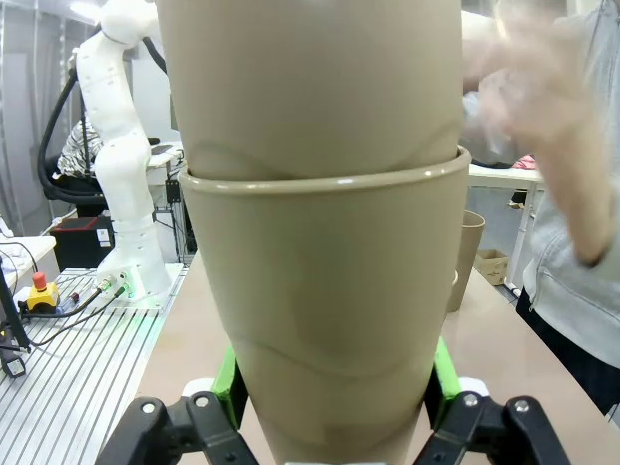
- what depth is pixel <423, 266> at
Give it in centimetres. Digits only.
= 7.4
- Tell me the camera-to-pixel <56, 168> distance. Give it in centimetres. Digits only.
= 260.2
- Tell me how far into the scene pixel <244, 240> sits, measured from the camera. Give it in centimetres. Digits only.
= 7.0
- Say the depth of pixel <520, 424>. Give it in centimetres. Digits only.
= 7.2
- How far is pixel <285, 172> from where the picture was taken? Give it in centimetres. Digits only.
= 6.4
